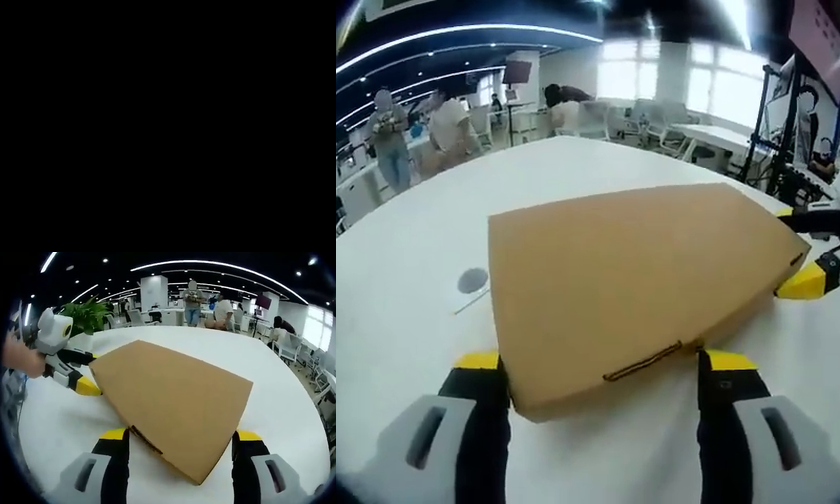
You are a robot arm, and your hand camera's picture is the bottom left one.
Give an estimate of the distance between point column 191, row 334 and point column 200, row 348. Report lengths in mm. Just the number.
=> 226
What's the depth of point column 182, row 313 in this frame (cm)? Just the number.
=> 299.5
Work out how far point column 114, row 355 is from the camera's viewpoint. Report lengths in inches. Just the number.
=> 9.3
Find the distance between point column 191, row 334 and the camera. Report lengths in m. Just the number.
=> 0.651
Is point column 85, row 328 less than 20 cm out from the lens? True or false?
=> False
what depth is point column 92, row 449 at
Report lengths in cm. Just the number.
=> 15.1
